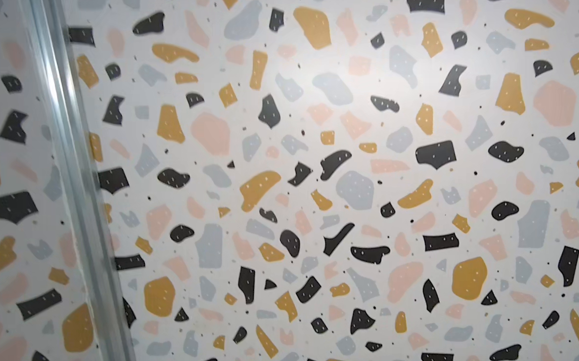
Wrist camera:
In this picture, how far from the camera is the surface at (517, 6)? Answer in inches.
The surface at (517, 6) lies at roughly 16.9 inches from the camera.
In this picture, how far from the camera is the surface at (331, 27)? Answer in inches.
The surface at (331, 27) lies at roughly 19.4 inches from the camera.
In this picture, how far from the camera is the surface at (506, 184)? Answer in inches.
The surface at (506, 184) lies at roughly 17.2 inches from the camera.
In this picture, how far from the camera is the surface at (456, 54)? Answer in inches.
The surface at (456, 54) lies at roughly 17.8 inches from the camera.
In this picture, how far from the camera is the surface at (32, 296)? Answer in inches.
The surface at (32, 296) lies at roughly 19.8 inches from the camera.
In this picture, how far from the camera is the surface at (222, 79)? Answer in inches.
The surface at (222, 79) lies at roughly 20.9 inches from the camera.
